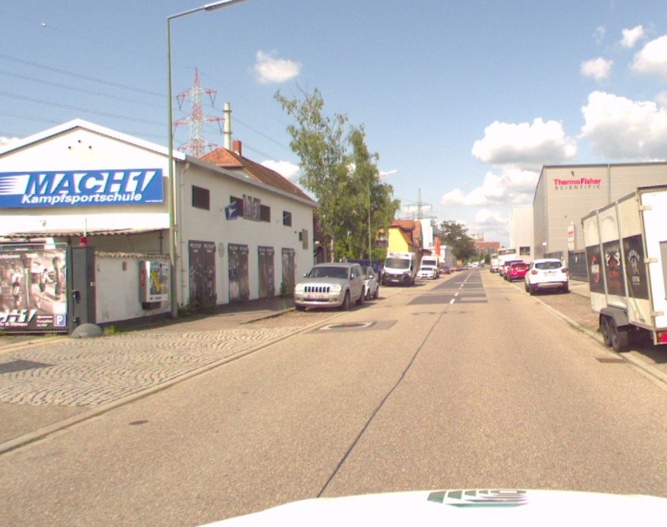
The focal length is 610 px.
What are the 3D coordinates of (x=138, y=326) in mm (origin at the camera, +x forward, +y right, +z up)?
(16788, -4641, -1562)

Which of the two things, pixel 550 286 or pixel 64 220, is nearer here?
pixel 64 220

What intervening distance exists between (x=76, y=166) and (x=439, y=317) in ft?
37.0

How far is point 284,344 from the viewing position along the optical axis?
1374 cm

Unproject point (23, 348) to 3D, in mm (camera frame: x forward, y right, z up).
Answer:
(13235, -5669, -1607)

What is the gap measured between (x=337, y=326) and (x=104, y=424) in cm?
984

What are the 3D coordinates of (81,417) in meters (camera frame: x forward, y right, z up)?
(7.78, -2.74, -1.74)

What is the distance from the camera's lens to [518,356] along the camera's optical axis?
9.91 metres

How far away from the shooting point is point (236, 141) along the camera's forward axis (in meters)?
46.4

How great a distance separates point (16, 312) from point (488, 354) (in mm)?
10796

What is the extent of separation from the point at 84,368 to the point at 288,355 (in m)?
3.24

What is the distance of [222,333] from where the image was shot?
604 inches

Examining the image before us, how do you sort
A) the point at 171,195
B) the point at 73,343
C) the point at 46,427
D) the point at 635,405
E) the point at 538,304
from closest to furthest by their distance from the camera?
the point at 635,405 < the point at 46,427 < the point at 73,343 < the point at 171,195 < the point at 538,304

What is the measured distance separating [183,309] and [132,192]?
3559 millimetres

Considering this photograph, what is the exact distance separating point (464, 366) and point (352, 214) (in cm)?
3264

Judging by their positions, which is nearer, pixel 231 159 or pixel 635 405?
pixel 635 405

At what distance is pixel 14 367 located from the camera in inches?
441

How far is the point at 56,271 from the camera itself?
1502 centimetres

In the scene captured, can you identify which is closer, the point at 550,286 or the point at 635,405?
the point at 635,405

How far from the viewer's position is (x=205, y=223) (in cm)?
2066

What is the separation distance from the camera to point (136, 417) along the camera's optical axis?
7624 mm

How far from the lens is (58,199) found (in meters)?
19.4

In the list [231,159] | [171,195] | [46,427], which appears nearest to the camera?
[46,427]
